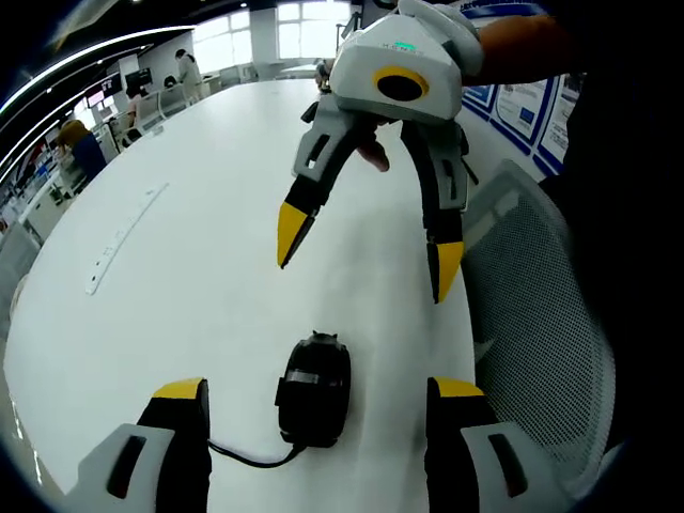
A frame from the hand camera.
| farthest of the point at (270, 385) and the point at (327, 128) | The point at (270, 385). |
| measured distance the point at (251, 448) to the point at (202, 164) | 21.7 inches. |
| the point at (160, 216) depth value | 13.1 inches. |
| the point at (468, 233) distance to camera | 12.9 inches. |
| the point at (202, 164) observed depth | 17.0 inches. |
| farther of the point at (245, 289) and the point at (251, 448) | The point at (245, 289). |
